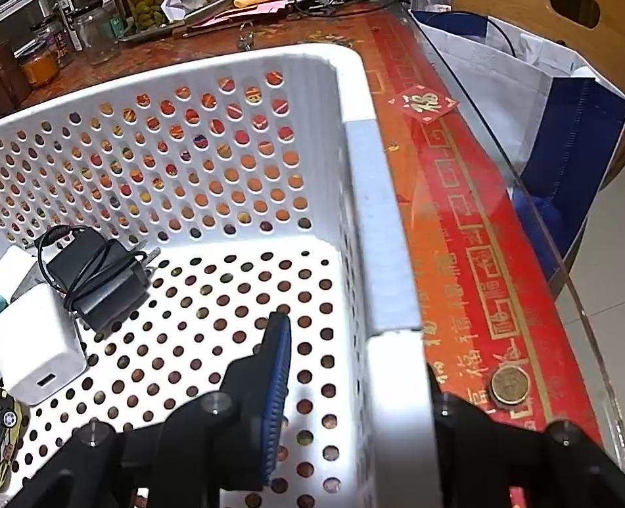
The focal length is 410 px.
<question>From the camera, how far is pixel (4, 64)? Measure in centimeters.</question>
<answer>Approximately 47.6 centimeters.</answer>
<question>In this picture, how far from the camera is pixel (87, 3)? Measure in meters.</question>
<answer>Approximately 0.553 meters.</answer>
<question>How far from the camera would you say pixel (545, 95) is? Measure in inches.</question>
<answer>Approximately 15.3 inches.</answer>
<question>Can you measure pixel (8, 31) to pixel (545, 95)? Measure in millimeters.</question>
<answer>Approximately 888 millimeters.</answer>
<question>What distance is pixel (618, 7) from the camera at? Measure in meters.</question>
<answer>Approximately 0.315 meters.</answer>
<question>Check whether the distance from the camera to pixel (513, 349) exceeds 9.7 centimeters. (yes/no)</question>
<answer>Yes.</answer>
